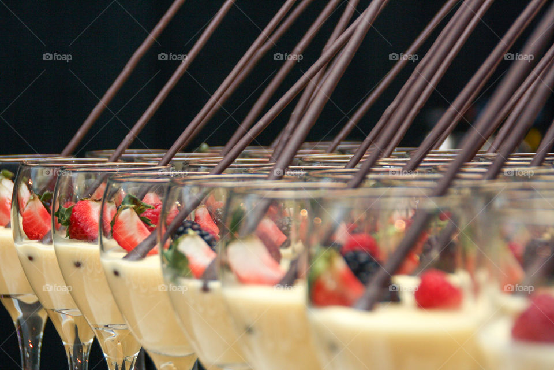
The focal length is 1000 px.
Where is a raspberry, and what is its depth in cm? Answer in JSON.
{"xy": [437, 291], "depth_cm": 43.8}
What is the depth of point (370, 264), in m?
0.44
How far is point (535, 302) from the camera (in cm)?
40.9
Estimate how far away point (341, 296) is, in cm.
44.4
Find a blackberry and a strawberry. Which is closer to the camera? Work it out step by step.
Blackberry: pixel (198, 230), depth ≈ 55.2 cm
Strawberry: pixel (253, 262), depth ≈ 49.0 cm
Compare the depths: 49.0 < 55.2
Closer: strawberry
